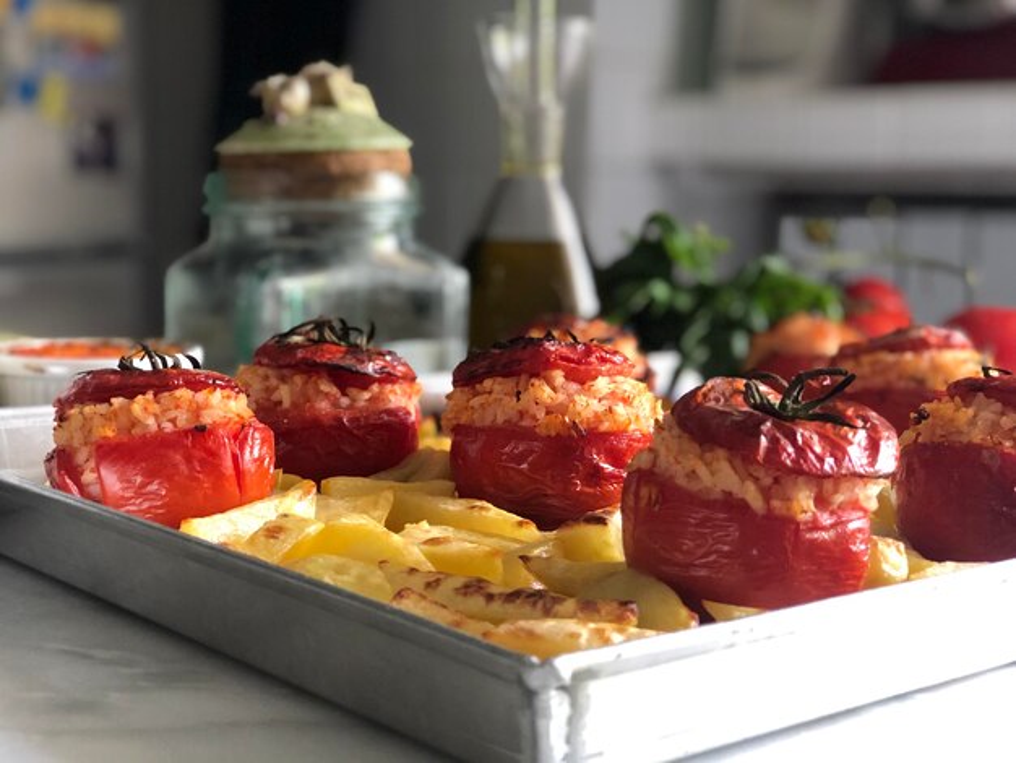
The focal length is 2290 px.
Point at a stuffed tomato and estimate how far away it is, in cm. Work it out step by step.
Position in the image: (758, 492)
Opposite edges: (625, 531), (895, 453)
Span in the image = √((895 - 625)² + (531 - 453)²) = 281 px
Actual span ≈ 8.5 cm
Depth = focal length · actual span / span in the image = 2290 · 8.5 / 281 = 69.3 cm
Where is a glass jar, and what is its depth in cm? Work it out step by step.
Position in the image: (318, 275)
Opposite edges: (169, 271), (468, 281)
Span in the image = √((468 - 169)² + (281 - 271)²) = 299 px
Actual span ≈ 15.4 cm
Depth = focal length · actual span / span in the image = 2290 · 15.4 / 299 = 117.9 cm
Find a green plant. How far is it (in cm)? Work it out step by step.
Position in the image: (705, 297)
Opposite edges: (598, 281), (841, 314)
Span in the image = √((841 - 598)² + (314 - 281)²) = 245 px
Actual span ≈ 15.3 cm
Depth = focal length · actual span / span in the image = 2290 · 15.3 / 245 = 143.0 cm
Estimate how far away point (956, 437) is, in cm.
76.5
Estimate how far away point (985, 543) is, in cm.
76.1
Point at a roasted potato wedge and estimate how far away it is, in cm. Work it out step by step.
Position in the image: (505, 599)
Opposite edges: (388, 580), (635, 619)
Span in the image = √((635 - 388)² + (619 - 580)²) = 250 px
Actual span ≈ 7.3 cm
Depth = focal length · actual span / span in the image = 2290 · 7.3 / 250 = 66.9 cm
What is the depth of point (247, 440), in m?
0.80
